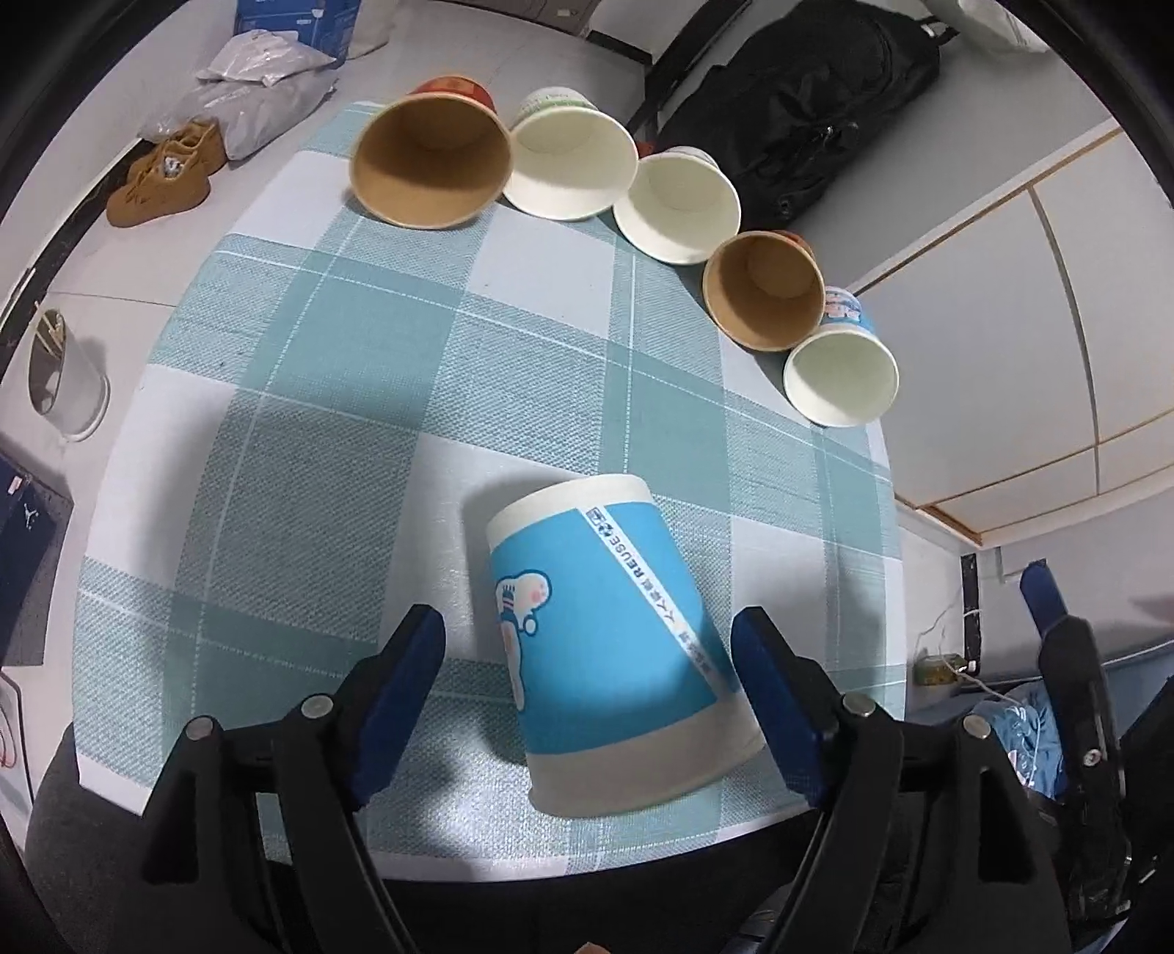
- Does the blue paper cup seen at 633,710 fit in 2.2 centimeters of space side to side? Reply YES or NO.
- NO
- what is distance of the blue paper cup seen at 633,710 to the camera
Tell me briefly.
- It's 9.3 centimeters away.
